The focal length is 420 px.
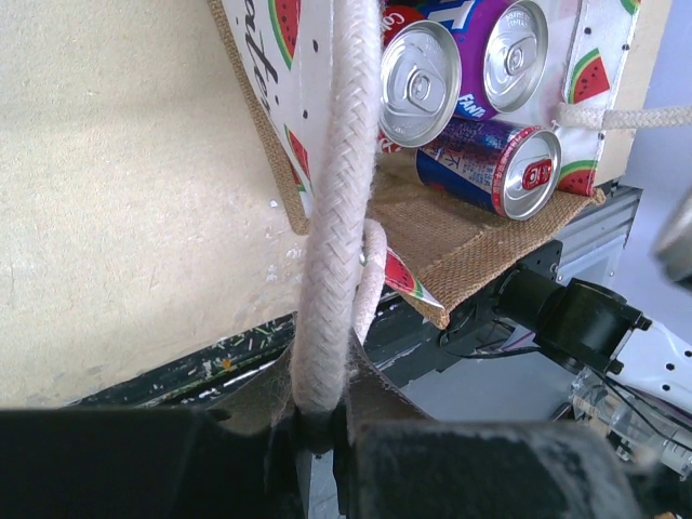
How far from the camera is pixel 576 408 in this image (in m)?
0.80

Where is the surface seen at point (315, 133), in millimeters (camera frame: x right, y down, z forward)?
(-13, -46, 151)

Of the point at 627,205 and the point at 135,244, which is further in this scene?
the point at 627,205

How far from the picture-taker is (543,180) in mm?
239

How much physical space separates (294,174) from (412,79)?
0.14m

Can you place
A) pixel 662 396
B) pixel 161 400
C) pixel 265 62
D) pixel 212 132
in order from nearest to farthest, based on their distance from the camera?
pixel 265 62, pixel 212 132, pixel 161 400, pixel 662 396

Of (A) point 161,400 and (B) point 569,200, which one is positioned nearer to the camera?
(B) point 569,200

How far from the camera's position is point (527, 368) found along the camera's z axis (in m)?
0.65

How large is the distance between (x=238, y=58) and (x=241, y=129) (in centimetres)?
4.1

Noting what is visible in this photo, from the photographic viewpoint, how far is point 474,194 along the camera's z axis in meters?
0.24

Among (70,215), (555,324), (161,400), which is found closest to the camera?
(70,215)

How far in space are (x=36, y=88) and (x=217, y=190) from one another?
105 mm

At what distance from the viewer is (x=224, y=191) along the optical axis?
278 millimetres

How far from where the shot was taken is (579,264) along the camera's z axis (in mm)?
604

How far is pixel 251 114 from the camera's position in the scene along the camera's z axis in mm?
267

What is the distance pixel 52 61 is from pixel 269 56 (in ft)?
0.39

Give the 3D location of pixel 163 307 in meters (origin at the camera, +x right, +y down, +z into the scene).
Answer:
(-0.129, 0.030, 0.287)

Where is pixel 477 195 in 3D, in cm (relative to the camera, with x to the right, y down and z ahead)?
(7.1, -3.9, 23.8)

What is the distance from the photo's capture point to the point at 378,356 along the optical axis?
43.2 centimetres

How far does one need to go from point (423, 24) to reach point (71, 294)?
24.4 cm

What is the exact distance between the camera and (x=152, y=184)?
9.90 inches

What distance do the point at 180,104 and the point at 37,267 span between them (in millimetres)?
123

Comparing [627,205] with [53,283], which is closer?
[53,283]
